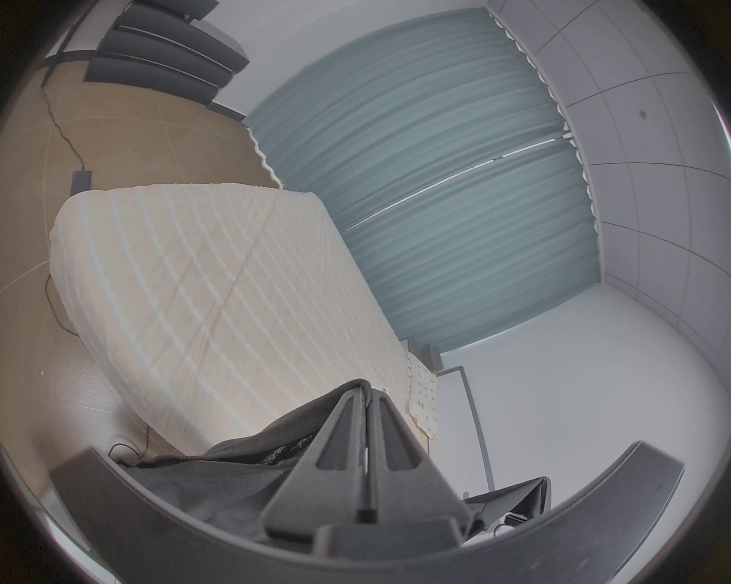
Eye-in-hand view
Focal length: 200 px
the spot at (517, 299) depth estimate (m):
1.74
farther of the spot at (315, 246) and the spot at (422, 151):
spot at (422, 151)
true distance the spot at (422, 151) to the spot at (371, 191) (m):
0.56
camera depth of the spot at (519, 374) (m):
1.37
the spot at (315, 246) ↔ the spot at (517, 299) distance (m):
2.03
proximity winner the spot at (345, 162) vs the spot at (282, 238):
spot at (282, 238)
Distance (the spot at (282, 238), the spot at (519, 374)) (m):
2.03
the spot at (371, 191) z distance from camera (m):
1.61
